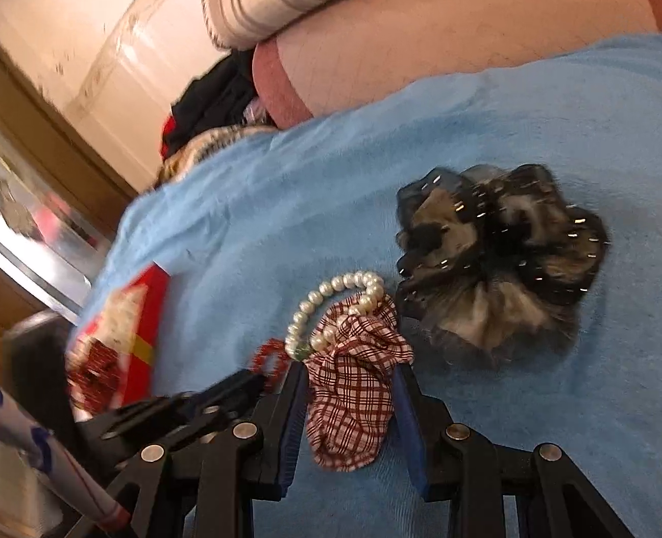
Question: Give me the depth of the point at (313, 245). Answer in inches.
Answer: 9.6

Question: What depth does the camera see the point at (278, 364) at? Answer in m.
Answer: 0.197

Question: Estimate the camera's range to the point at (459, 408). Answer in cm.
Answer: 12.1

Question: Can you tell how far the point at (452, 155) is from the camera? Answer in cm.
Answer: 22.2

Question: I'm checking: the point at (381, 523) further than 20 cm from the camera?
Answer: No

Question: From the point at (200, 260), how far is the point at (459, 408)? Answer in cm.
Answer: 32.7

